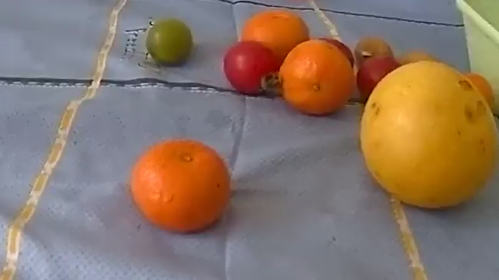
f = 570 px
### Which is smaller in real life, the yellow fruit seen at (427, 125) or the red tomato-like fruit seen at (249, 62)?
red tomato-like fruit

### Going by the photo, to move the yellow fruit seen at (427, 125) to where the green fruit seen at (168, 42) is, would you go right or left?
left

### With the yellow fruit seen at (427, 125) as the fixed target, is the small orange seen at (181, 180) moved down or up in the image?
up

